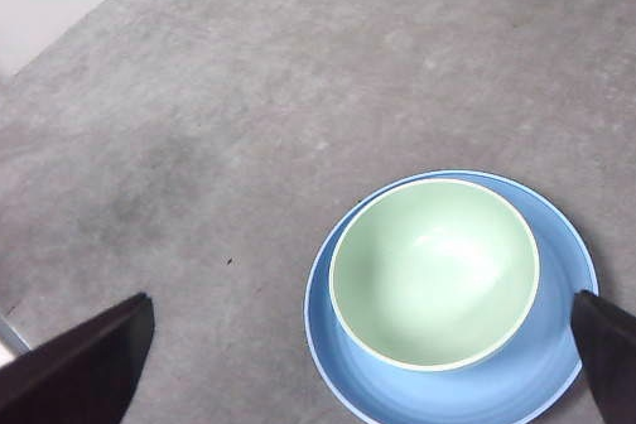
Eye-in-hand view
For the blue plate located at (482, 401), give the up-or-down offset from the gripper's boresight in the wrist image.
down: 194 millimeters
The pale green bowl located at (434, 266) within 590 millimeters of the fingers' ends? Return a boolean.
true
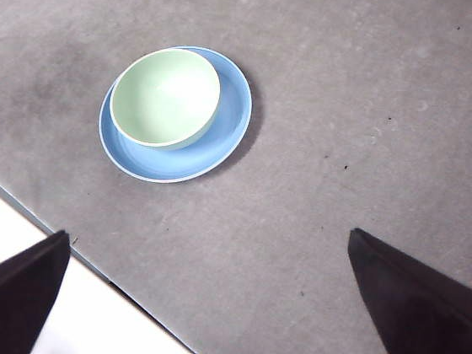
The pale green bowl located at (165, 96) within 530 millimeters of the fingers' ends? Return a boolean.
true
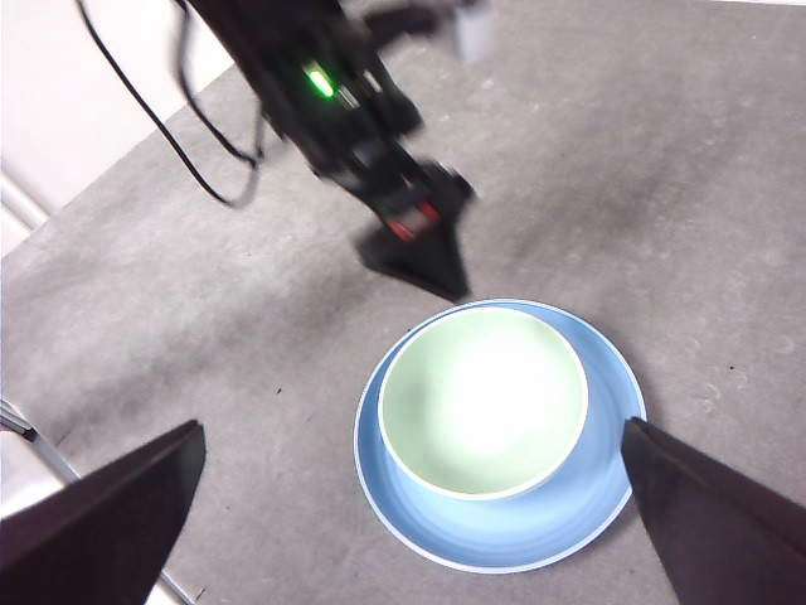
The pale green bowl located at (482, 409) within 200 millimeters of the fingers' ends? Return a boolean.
false
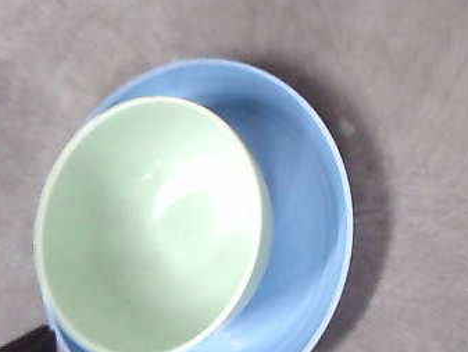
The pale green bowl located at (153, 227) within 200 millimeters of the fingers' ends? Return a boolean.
false
